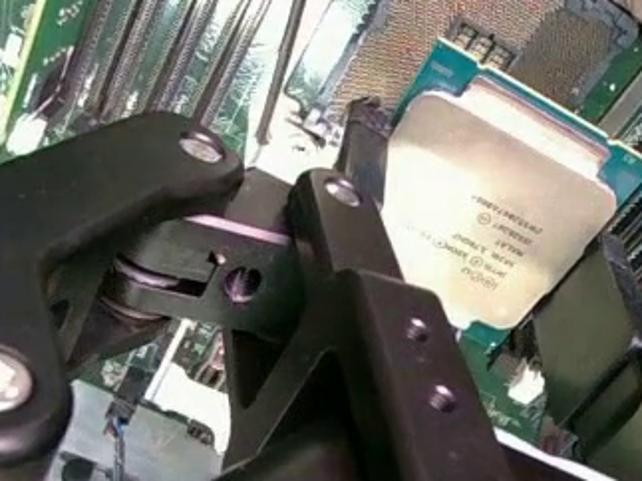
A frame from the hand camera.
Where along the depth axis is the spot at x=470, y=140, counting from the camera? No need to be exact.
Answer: Close to 136 mm.
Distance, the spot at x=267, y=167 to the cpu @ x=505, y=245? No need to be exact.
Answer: Best guess: 67 mm.
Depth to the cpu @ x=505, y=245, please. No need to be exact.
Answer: Roughly 147 mm.
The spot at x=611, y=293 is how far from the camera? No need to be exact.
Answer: Approximately 133 mm.
